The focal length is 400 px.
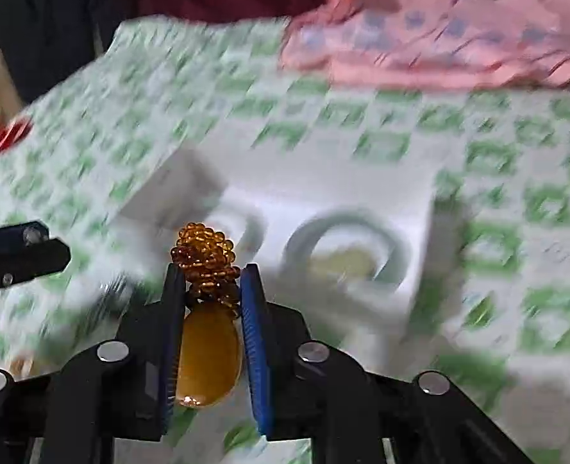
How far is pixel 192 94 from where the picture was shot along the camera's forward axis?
0.434 m

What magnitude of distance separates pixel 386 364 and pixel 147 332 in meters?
0.139

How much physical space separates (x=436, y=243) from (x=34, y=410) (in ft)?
0.754

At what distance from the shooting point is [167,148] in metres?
0.359

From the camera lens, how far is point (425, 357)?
0.619 ft

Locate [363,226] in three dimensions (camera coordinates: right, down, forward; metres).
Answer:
(0.051, -0.003, 0.253)

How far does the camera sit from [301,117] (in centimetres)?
36.5

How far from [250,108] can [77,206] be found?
19.8 centimetres

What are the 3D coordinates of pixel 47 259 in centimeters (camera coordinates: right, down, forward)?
(-11.3, 1.6, 16.5)

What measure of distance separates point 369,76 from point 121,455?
15.05 inches

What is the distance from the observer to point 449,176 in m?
0.277

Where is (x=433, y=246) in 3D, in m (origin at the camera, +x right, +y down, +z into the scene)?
(0.094, 0.011, 0.238)

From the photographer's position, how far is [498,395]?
16.5 cm

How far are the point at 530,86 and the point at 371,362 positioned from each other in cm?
34.2

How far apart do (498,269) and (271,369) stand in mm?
190

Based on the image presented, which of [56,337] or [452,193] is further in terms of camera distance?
[452,193]

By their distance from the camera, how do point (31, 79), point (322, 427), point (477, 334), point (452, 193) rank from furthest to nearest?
point (31, 79) → point (452, 193) → point (477, 334) → point (322, 427)

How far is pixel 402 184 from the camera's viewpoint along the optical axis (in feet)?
0.775

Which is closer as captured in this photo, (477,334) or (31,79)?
(477,334)

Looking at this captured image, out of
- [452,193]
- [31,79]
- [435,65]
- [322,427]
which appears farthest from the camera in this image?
[31,79]

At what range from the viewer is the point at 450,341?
0.631ft

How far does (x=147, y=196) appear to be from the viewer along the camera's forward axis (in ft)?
0.839

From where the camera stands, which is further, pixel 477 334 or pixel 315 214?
pixel 315 214
